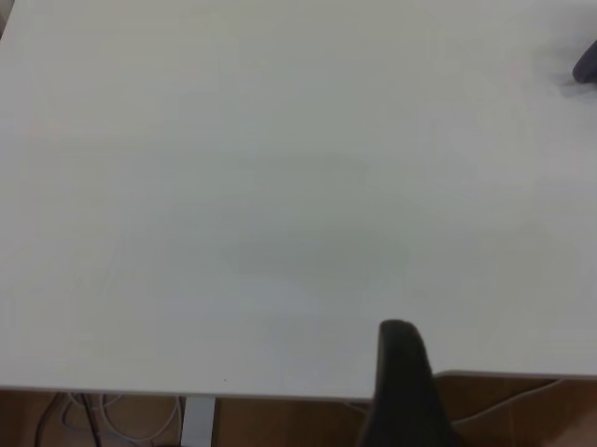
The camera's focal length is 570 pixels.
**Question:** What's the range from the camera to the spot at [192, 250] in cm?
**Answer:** About 51.0 cm.

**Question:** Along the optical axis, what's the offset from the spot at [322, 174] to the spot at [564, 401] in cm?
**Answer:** Around 103.5 cm, I think.

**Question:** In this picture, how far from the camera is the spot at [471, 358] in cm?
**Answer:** Somewhere near 47.0 cm.

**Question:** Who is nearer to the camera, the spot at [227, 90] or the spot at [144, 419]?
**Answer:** The spot at [227, 90] is in front.

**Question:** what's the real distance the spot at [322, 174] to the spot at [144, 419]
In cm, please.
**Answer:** It's about 154.2 cm.

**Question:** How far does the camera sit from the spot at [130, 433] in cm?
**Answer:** Around 182.2 cm.

